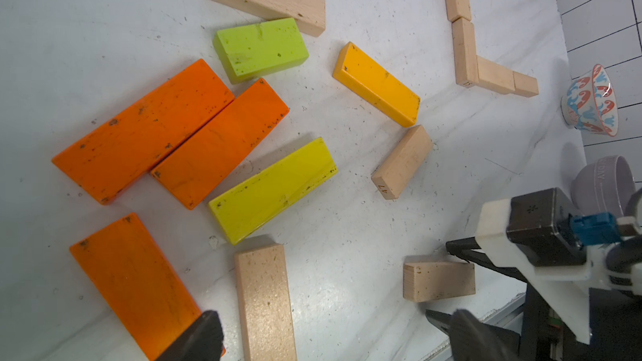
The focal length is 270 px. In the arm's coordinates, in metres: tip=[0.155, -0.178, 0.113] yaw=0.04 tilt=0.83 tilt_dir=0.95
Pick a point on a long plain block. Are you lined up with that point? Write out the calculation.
Long plain block: pixel (267, 323)
Where the gripper would land if it went straight down: (250, 276)
Offset right in the picture ≈ 0.012 m
Offset up in the picture ≈ -0.027 m
Picture right, in the arm's axes = (cos(yaw), sin(yaw)) = (cos(0.04), sin(0.04)) = (0.999, 0.040)
Picture up, in the arm's axes = (-sin(yaw), cos(yaw)) = (-0.040, 0.999)
Move = offset right × picture right + offset up × picture up = 0.012 × (0.999, 0.040) + (-0.027) × (-0.040, 0.999) = (0.013, -0.026) m
New position = tip + move = (0.155, -0.178) + (0.013, -0.026) = (0.168, -0.204) m
Length of the move = √(0.013² + (-0.026)²) = 0.029 m
Lined up (within 0.02 m)? 0.029 ≥ 0.02, so no
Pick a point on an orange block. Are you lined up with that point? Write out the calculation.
Orange block: pixel (133, 282)
Where the gripper would land if it went straight down: (250, 276)
Offset right in the picture ≈ -0.059 m
Offset up in the picture ≈ 0.004 m
Picture right, in the arm's axes = (cos(yaw), sin(yaw)) = (cos(0.04), sin(0.04)) = (0.999, 0.040)
Picture up, in the arm's axes = (-sin(yaw), cos(yaw)) = (-0.040, 0.999)
Move = offset right × picture right + offset up × picture up = -0.059 × (0.999, 0.040) + 0.004 × (-0.040, 0.999) = (-0.059, 0.002) m
New position = tip + move = (0.155, -0.178) + (-0.059, 0.002) = (0.096, -0.176) m
Length of the move = √((-0.059)² + 0.002²) = 0.059 m
Lined up (within 0.02 m)? 0.059 ≥ 0.02, so no
